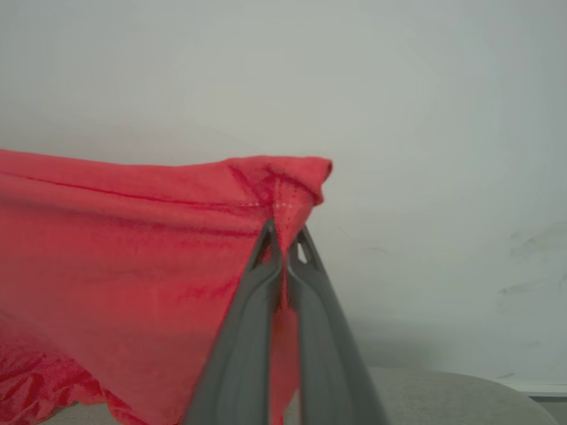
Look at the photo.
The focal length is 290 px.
Checking: how far is point <31, 145> from point <449, 249>? (in inches) Number only. 18.8
In this image, which is closer: point <144, 55> or point <555, 300>? point <144, 55>
Please compute the straight-line distance between point <145, 128> and point <555, 300>. (in inches) Number only. 23.3
What's the camera's distance to point <497, 107>? (in inches) Number only. 10.0
Report the depth value at point <31, 145>. (in inches) Number only. 11.0
distance camera point <449, 249>
(in inches) Number only. 14.0
